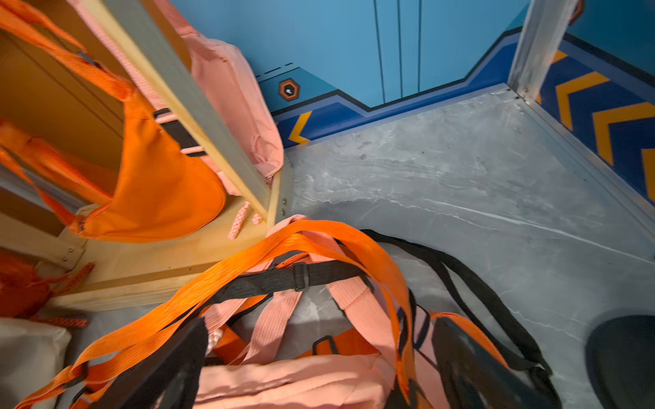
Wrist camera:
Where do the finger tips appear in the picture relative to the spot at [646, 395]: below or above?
The finger tips appear above the spot at [646, 395] in the picture.
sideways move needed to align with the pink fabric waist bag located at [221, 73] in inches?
Estimate: 6.4 inches to the left.
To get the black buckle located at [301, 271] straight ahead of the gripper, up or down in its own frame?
Shift down.
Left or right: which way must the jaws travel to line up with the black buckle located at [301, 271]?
Easy: left.
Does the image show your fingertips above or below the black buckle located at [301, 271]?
The fingertips appear below the black buckle located at [301, 271] in the image.
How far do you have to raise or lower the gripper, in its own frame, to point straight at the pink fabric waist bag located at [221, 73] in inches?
Nudge it 3.7 inches up.
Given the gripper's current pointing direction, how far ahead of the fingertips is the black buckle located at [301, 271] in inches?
Around 5.8 inches forward.
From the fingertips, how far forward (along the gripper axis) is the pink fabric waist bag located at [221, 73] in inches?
About 13.8 inches along the axis.
